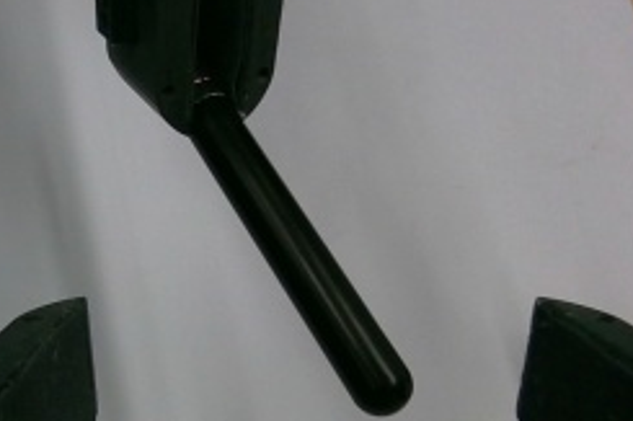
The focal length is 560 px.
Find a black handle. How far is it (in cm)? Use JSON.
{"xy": [363, 355], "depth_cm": 10.5}
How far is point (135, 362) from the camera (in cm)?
20.0
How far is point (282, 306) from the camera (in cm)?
22.9
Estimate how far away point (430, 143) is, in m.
0.286
